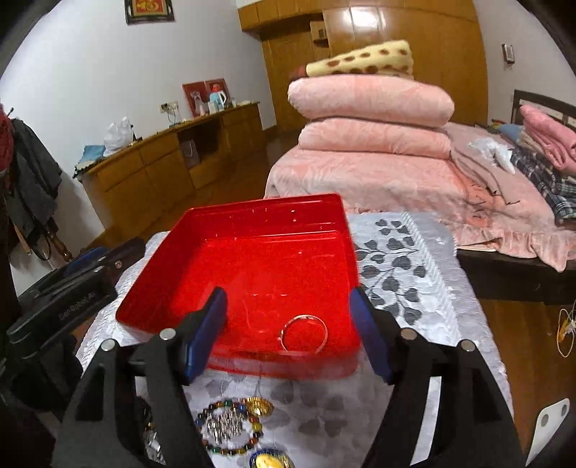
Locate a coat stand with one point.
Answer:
[59,244]

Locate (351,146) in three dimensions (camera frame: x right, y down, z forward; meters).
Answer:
(0.240, -0.340, 0.770)

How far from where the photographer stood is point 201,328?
3.13 inches

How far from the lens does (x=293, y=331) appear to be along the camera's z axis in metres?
0.220

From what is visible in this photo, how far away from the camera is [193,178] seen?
5.716 ft

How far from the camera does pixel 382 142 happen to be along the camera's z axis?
2.342 feet

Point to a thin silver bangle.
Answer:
[305, 334]

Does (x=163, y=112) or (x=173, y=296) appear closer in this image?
(x=173, y=296)

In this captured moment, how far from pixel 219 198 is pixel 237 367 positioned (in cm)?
164.1

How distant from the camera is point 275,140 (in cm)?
302.2

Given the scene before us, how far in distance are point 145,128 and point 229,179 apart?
1014 mm

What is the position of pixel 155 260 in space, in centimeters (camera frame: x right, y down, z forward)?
(-17.6, 3.2, 25.3)

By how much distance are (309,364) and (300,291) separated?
0.403ft

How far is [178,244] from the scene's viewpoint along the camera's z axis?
0.997ft

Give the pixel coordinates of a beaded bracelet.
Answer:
(230, 427)

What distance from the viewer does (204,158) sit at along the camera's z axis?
1.908m

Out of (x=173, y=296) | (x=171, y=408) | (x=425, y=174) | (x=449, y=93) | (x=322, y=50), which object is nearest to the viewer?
(x=171, y=408)

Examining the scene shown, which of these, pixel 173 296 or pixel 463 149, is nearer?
pixel 173 296

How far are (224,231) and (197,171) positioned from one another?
166.1 cm

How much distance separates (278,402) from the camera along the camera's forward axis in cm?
15.7
